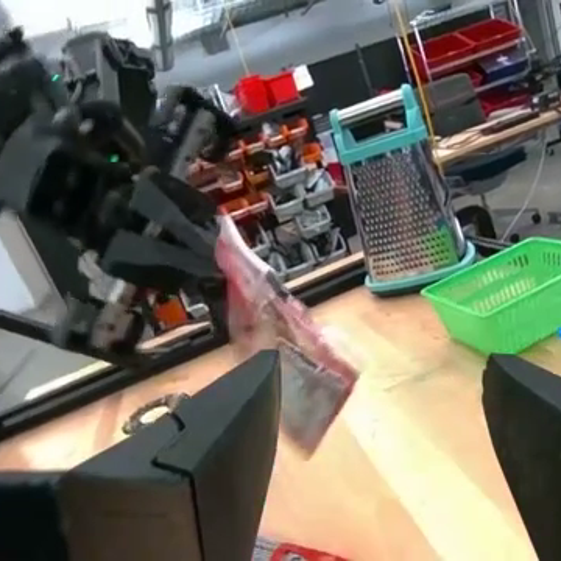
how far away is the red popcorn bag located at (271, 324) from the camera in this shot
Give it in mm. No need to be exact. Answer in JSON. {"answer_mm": 233}
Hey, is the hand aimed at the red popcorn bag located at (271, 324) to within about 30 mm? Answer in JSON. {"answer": false}
